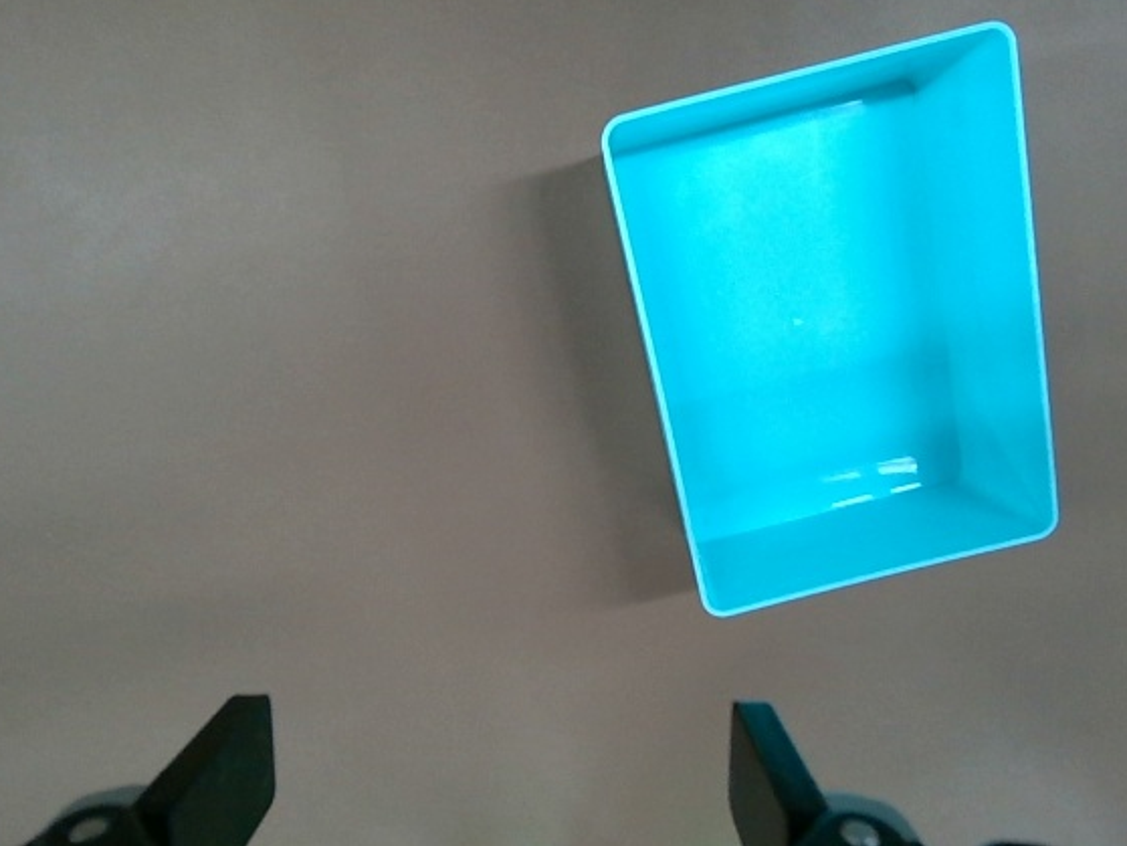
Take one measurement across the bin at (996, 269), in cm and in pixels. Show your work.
Physical span ≈ 25.1 cm
Edges: (650, 366), (1036, 279)
Span in the image = √((1036 − 650)² + (366 − 279)²) = 396 px
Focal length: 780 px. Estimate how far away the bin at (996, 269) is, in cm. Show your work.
Distance from the camera = focal length × physical span / span in the image = 780 × 25.1 / 396 = 49.4 cm
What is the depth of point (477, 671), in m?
0.631
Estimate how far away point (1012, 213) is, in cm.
47.2
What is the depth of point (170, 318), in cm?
55.8
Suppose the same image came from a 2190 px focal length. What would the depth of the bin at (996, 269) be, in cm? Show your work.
Distance from the camera = focal length × physical span / span in the image = 2190 × 25.1 / 396 = 138.8 cm
